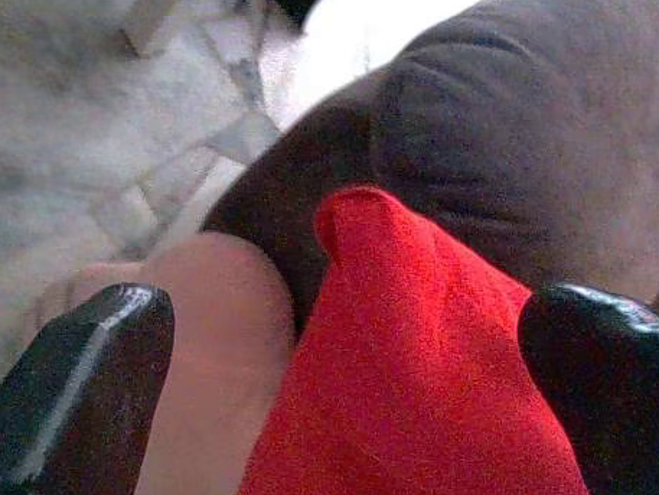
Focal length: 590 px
[request] What is the depth value of the point at [120, 400]?
[reply] Around 0.076 metres.
[request] I need to know: is the point at [178, 207] over 2 metres from the camera? Reply YES or NO.
[reply] NO.
[request] Give me the difference in range between the point at [378, 106] and the point at [88, 393], the first being farther.
[reply] Around 0.257 metres.
[request] distance from camera to the point at [603, 80]?
[reply] Around 0.328 metres.
[request] What's the 3D distance the point at [13, 377] to the point at [378, 106]?
[reply] Around 0.280 metres.
[request] Please give distance of the point at [603, 80] from the point at [646, 414].
[reply] Around 0.301 metres.
[request] Find the distance between the point at [646, 414] and the camera.
[reply] Around 0.073 metres.
